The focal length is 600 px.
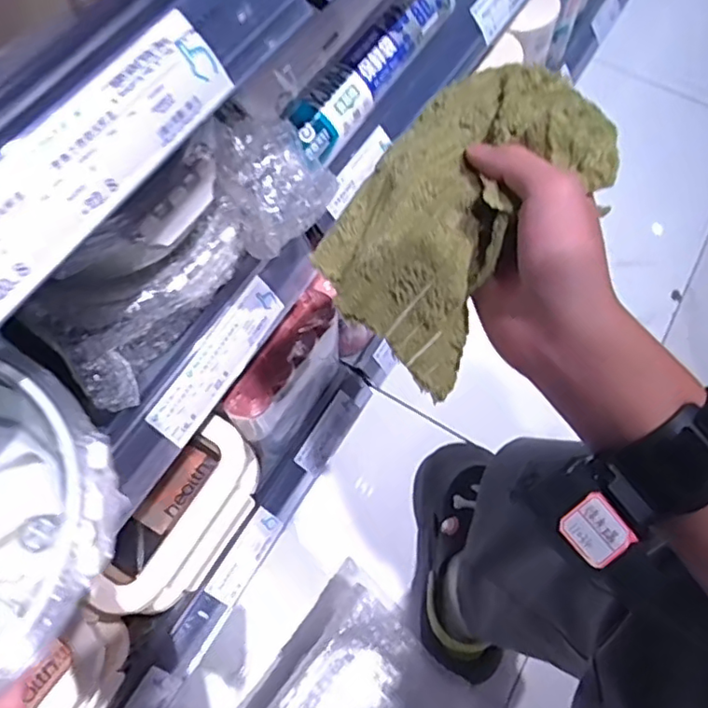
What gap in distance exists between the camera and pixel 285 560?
0.787 metres

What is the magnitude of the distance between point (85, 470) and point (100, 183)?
0.126 metres

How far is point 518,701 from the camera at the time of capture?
72.0 centimetres

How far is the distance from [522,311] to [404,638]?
48.4 cm

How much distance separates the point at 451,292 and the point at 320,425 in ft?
1.296

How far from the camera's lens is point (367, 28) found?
0.481 meters

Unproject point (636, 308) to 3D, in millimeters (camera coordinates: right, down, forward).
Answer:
(491, -79, 1044)

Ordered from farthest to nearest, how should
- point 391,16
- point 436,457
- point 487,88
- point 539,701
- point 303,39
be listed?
point 436,457, point 539,701, point 391,16, point 303,39, point 487,88

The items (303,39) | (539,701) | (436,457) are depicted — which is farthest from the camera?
(436,457)

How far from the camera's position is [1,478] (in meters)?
0.327

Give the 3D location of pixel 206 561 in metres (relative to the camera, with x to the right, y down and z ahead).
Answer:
(-0.136, 0.191, 0.564)

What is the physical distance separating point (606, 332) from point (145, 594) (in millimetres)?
411

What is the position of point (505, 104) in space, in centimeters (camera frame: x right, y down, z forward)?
(7.4, -12.3, 29.3)

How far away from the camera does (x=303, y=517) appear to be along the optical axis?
803 millimetres

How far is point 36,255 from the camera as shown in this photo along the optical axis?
22.9cm

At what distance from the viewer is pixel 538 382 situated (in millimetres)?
285

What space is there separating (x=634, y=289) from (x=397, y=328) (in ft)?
2.729

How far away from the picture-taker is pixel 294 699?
1.989 feet

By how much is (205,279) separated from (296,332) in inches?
6.91

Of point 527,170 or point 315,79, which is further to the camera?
point 315,79

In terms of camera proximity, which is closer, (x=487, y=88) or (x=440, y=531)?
(x=487, y=88)

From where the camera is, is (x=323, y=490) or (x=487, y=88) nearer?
(x=487, y=88)

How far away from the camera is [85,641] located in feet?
1.559
